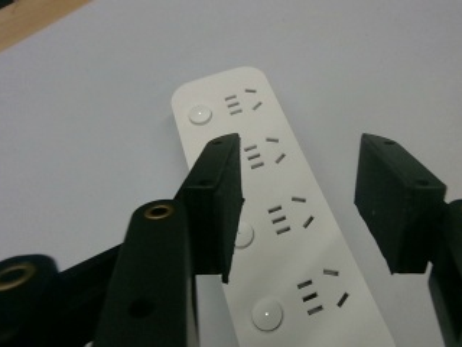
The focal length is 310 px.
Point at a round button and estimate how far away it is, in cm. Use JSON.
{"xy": [266, 313], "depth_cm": 14.9}
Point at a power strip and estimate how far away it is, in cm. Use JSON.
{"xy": [301, 301], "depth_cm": 15.1}
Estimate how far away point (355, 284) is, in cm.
15.4
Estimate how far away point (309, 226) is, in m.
0.168
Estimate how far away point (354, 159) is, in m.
0.220
